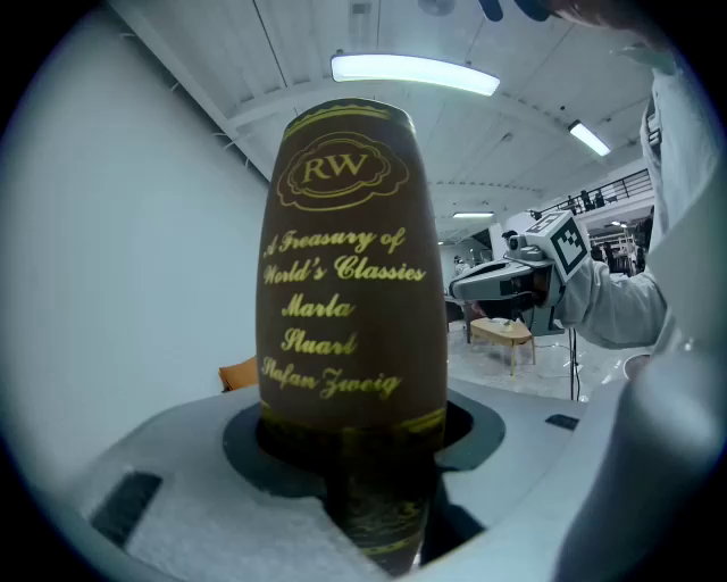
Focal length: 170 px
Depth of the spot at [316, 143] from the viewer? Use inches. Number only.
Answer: 2.4
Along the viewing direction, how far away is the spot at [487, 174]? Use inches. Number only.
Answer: 85.8
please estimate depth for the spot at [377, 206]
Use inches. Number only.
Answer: 2.3
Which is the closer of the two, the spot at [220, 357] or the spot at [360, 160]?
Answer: spot at [360, 160]
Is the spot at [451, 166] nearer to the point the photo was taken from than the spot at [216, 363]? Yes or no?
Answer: no
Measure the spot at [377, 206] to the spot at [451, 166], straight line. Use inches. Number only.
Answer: 118.1
